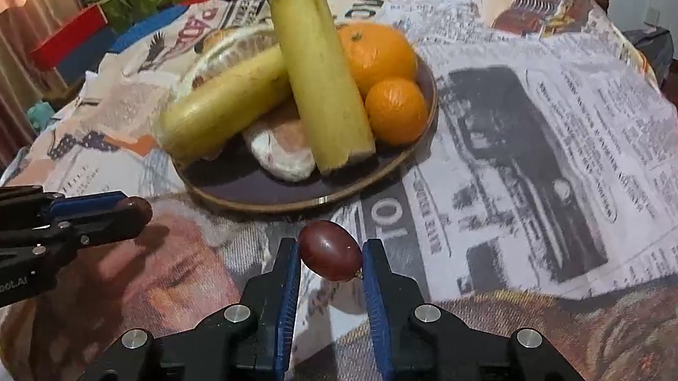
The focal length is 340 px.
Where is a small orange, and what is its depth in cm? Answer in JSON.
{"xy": [396, 106], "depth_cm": 17.0}
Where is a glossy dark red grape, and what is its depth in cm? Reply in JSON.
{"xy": [329, 251], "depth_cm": 11.5}
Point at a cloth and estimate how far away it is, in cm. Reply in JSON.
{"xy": [535, 197], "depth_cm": 15.8}
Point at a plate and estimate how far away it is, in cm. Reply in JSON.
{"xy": [232, 182], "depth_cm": 20.1}
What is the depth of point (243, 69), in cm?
19.1
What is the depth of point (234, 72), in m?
0.190
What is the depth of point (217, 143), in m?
0.194
